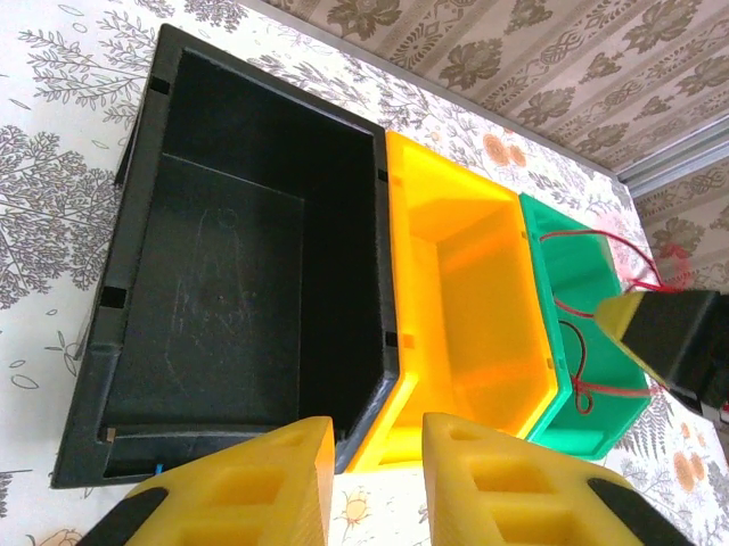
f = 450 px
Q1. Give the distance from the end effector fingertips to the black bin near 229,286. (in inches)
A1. Looks like 6.8in.

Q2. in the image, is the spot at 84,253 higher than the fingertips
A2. Yes.

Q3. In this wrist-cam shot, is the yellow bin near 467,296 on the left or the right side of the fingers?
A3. My answer: right.

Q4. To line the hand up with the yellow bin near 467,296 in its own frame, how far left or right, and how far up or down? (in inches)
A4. Move 2.7in to the right and 3.3in down.

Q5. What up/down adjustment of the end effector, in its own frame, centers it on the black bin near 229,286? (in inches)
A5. You'd move 1.6in down.

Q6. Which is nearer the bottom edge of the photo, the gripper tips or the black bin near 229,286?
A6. The gripper tips are nearer the bottom of the photo than the black bin near 229,286.

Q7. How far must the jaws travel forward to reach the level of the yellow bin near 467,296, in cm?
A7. Estimated 21.5cm.

